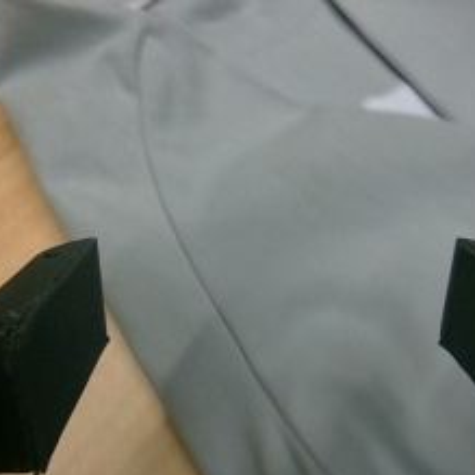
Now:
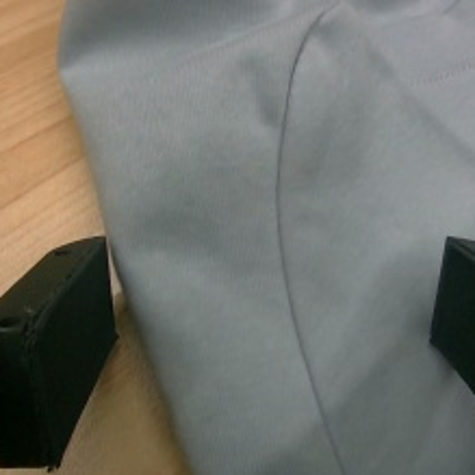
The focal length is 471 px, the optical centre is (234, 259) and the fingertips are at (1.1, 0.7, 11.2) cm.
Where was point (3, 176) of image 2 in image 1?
out of view
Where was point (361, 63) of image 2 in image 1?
[187, 48]
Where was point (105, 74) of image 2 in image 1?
[25, 86]
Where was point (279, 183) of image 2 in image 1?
[141, 127]
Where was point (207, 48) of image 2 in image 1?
[83, 54]
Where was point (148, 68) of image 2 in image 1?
[49, 74]
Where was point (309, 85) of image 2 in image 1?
[150, 64]
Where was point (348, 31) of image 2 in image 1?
[173, 30]
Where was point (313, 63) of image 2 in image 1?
[151, 52]
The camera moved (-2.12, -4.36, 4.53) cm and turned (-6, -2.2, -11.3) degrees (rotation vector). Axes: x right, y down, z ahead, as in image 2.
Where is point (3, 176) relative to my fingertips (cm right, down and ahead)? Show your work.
Same point in image 1: out of view, so can't triangulate
Depth ≈ 11.8 cm
Right of the camera = (x − centre x) × depth / focal length = (3 − 234) × 11.8 / 471 = -5.8 cm
Down from the camera = (y − centre y) × depth / focal length = (176 − 259) × 11.8 / 471 = -2.1 cm
Offset = (right, down, depth) − fingertips = (-5.8, -2.1, 11.8) − (1.1, 0.7, 11.2) = (-6.9, -2.8, 0.6) cm
Would closing now pinch that exact spot? no
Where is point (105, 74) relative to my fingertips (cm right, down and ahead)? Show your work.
Same point in image 1: (25, 86)
Lens distortion: small
Without the rotation = (25, 86) rotated by (6, 2.2, 11.3) degrees = (80, -7)
Disparity in y = -7 − 74 = -81 px
Pixels from centre = -7 − 259 = -266 px
Depth = (focal length × move down − pixels from centre × move ahead) / disparity = (471 × (-4.36) − (-266) × 4.53) / (-81) = (-2053.56 − (-1204.98)) / (-81) = -848.58 / (-81) = 10.5 cm
Right of the camera = (x − centre x) × depth / focal length = (105 − 234) × 10.5 / 471 = -2.9 cm
Down from the camera = (y − centre y) × depth / focal length = (74 − 259) × 10.5 / 471 = -4.1 cm
Offset = (right, down, depth) − fingertips = (-2.9, -4.1, 10.5) − (1.1, 0.7, 11.2) = (-4.0, -4.8, -0.7) cm
Would closing now pinch that exact spot? no
